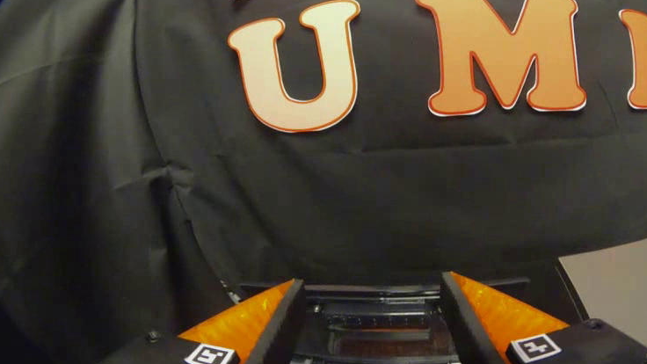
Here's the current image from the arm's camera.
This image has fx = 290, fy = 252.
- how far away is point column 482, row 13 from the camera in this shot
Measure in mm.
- Estimated at 411 millimetres.
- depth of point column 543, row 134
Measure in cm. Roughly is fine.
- The depth is 48 centimetres.
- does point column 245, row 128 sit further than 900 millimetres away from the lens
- Nope
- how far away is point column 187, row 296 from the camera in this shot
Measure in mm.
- The camera is 720 millimetres from point column 187, row 296.
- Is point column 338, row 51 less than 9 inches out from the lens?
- Nope
